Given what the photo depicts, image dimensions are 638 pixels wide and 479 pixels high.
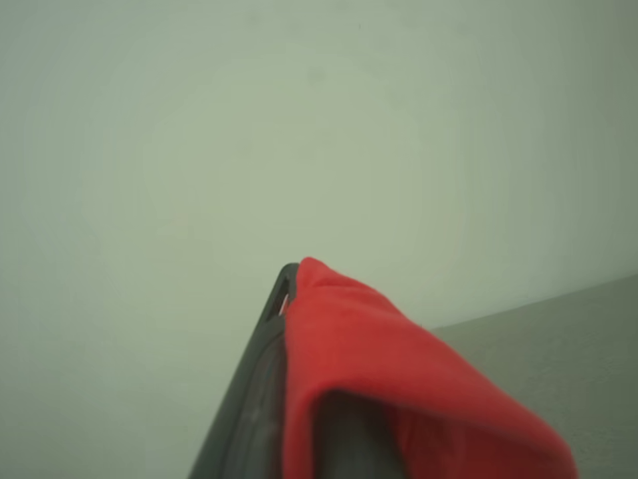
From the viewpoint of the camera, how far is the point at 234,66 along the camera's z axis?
0.559 metres

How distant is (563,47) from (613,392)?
528 millimetres

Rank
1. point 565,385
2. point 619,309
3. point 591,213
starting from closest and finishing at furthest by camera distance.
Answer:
point 565,385 < point 619,309 < point 591,213

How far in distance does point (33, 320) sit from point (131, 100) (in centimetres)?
52.8

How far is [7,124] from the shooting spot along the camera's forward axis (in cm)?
57.4

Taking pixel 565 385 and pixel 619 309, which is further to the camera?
pixel 619 309

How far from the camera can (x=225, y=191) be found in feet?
2.008

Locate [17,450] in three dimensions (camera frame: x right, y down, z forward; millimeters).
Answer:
(-781, 543, 758)

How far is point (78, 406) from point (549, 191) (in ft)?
3.645

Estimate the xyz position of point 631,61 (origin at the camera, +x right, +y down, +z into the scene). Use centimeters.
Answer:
(52.1, -29.8, 54.5)

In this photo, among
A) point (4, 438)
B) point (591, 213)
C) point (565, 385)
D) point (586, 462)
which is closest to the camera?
point (586, 462)

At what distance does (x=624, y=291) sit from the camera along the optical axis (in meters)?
0.534

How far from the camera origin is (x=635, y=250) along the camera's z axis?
2.026 ft

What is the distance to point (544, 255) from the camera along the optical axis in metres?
0.624

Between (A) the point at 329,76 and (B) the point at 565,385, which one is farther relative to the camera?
(A) the point at 329,76

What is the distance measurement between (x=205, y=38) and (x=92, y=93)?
218mm

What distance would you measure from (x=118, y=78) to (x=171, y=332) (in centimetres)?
48.6

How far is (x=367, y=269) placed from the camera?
642 mm

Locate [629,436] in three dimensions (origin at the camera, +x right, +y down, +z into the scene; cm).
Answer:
(30.0, 18.9, 28.9)

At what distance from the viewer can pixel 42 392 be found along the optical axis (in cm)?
72.2

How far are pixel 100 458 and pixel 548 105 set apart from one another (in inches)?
48.79

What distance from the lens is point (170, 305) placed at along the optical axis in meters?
0.670

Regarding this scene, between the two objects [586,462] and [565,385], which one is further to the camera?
[565,385]
